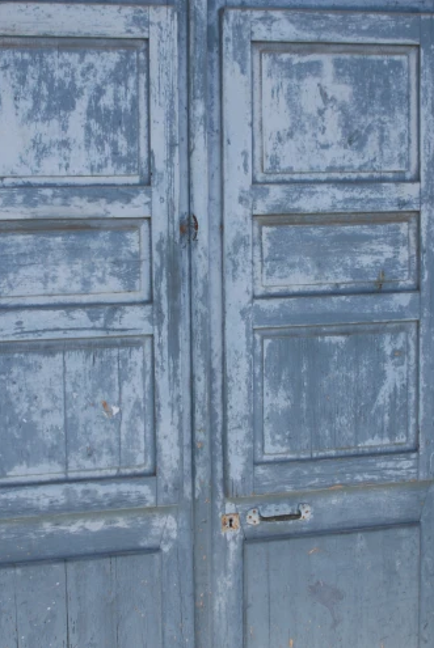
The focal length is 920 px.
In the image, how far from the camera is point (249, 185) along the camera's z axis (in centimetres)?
261

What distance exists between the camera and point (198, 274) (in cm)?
259

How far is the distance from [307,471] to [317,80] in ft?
3.76

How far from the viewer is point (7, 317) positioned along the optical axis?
8.12 ft

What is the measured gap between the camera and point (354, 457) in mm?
2756

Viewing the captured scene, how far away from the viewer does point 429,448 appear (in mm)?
2814

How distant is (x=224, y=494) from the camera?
8.80 ft

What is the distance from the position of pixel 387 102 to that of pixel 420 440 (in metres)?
1.02

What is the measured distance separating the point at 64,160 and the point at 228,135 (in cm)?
47

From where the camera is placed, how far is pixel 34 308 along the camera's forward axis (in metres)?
2.50

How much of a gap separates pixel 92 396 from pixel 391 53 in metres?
1.33

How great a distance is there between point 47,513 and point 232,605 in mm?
623

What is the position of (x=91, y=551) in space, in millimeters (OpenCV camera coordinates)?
(-360, 651, 2633)

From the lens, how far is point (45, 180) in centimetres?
248

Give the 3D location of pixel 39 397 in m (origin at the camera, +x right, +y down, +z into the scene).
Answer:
(-0.49, 0.20, 2.54)

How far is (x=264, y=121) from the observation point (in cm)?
261

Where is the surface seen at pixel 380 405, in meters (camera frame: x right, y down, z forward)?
(0.49, 0.24, 2.77)

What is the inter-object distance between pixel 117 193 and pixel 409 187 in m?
0.87
